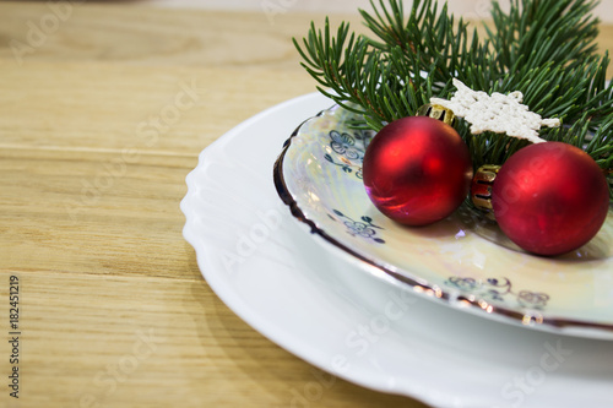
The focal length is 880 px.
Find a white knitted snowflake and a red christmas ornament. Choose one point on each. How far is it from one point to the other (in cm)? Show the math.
White knitted snowflake: at (495, 113), depth ≈ 36.8 cm
Red christmas ornament: at (417, 170), depth ≈ 35.1 cm
Gap in the image plane ≈ 4.3 cm
Depth gap = 36.8 - 35.1 = 1.7 cm
Distance = √(gap in the image plane² + depth gap²) = √(4.3² + 1.7²) = 4.6 cm
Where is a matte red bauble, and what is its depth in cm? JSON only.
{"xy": [551, 199], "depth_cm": 33.6}
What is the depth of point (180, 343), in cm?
34.1
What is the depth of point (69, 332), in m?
0.343
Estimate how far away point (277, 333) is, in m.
0.320
